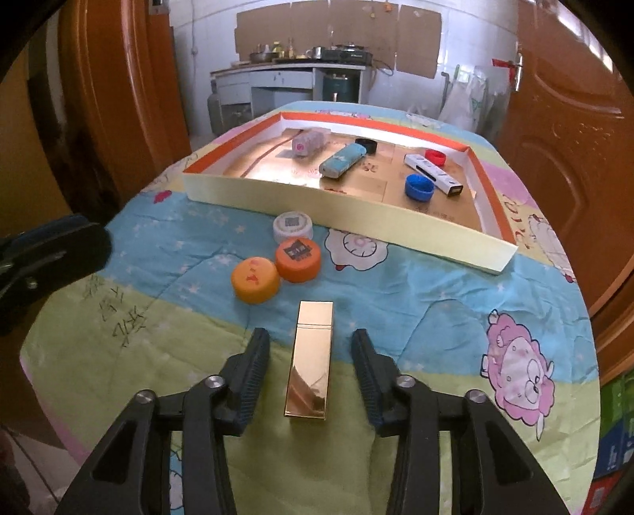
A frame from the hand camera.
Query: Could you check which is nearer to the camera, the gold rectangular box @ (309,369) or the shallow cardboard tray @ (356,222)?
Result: The gold rectangular box
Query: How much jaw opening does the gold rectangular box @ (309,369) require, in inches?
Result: 0.7 inches
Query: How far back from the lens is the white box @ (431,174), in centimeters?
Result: 23.2 centimeters
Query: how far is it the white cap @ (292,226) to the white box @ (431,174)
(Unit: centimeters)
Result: 17.3 centimeters
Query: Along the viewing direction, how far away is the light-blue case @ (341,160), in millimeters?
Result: 236 millimeters
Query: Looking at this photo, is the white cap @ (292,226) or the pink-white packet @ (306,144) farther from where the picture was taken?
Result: The pink-white packet
